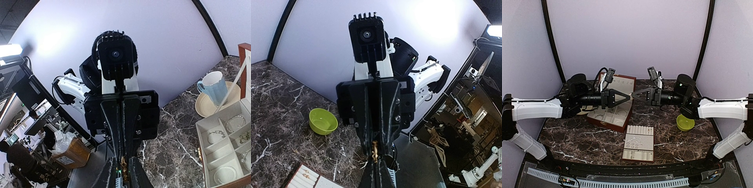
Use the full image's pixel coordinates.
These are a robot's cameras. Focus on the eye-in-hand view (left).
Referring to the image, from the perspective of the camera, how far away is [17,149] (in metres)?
1.74

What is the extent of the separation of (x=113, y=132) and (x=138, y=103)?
0.05 meters

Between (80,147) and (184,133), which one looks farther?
(80,147)

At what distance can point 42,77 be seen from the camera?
2.264ft

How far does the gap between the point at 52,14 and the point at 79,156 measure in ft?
2.70

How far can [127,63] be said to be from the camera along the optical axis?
0.466 feet

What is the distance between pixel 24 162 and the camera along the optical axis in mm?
1696

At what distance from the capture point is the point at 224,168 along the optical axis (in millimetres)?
237

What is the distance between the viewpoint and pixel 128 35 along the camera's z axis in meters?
0.63

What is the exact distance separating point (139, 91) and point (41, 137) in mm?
3625

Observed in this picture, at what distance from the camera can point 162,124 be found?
1.944 feet

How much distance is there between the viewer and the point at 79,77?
2.259 feet

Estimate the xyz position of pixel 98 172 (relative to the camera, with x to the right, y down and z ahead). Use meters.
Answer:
(-0.118, 0.394, 0.588)

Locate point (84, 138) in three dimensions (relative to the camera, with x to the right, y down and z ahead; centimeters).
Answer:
(-23.8, 28.6, 81.6)

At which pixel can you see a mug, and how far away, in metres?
(213, 88), 0.373 metres

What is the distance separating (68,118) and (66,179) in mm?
398

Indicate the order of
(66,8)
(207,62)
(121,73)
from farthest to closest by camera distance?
(207,62), (66,8), (121,73)

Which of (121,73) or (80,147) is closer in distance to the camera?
(121,73)
